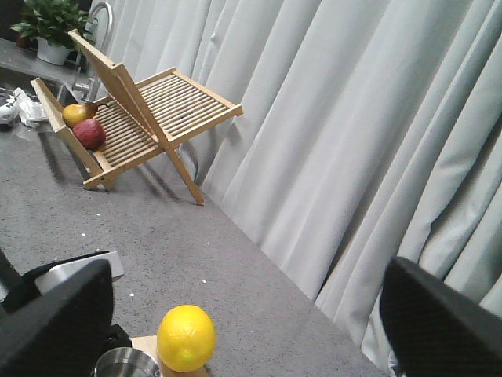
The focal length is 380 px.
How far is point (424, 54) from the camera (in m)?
0.664
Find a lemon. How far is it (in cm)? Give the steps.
Location: (187, 333)
Opposite edges: (158, 338), (216, 338)
Size in the image = 216 - 158 = 58 px
Physical size ≈ 6.3 cm
Depth = focal length * physical size / size in the image = 380 * 6.3 / 58 = 41.3 cm
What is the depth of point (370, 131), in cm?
70.7
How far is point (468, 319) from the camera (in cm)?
8.1
